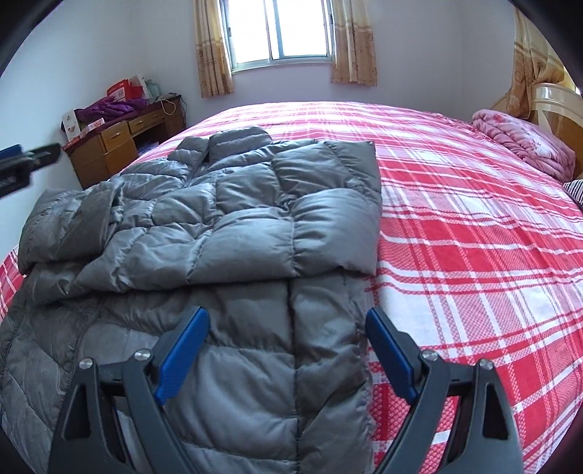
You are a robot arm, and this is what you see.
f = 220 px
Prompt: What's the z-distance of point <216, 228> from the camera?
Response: 18 cm

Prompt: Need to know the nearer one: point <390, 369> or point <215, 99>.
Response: point <390, 369>

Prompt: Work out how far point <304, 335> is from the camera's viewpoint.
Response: 11 cm

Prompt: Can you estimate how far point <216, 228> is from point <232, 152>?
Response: 21 cm

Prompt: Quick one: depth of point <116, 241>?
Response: 17 cm

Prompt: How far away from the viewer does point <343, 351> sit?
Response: 10 cm

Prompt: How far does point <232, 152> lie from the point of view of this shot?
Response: 33 cm

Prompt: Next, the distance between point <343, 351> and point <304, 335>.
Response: 2 cm

